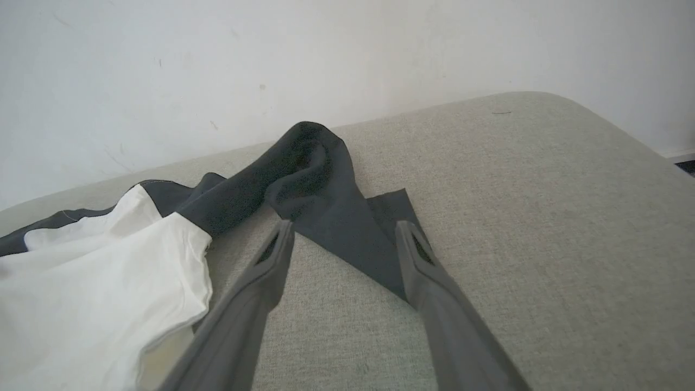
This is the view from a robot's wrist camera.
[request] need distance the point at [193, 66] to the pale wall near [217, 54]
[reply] about 50mm
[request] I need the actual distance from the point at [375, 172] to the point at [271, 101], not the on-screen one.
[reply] about 318mm
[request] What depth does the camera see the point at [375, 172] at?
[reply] about 267mm
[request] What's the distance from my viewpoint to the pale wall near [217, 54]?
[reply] about 439mm
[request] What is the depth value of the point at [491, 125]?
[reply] about 300mm
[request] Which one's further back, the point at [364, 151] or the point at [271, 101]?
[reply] the point at [271, 101]
